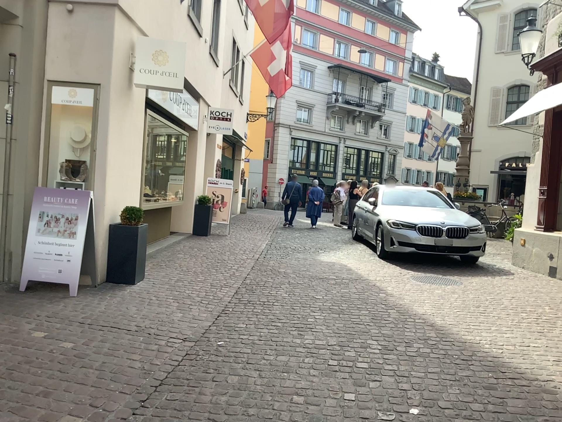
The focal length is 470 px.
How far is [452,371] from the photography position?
341 cm

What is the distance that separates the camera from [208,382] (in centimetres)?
316

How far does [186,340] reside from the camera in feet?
12.9

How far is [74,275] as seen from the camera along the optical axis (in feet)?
16.0

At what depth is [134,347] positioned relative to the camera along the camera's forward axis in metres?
3.69

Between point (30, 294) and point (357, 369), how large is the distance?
11.5 feet

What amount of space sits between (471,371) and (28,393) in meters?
2.99

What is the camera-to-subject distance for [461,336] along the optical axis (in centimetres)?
421

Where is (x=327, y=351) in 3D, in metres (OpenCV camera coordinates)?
(0.41, 1.14, 3.79)

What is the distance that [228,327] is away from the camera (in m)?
4.34

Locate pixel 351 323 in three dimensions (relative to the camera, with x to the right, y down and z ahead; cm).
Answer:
(73, 110, 458)

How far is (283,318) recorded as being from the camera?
184 inches

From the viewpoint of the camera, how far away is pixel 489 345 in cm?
399

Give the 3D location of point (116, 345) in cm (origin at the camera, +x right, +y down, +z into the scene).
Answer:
(-127, 106, 370)
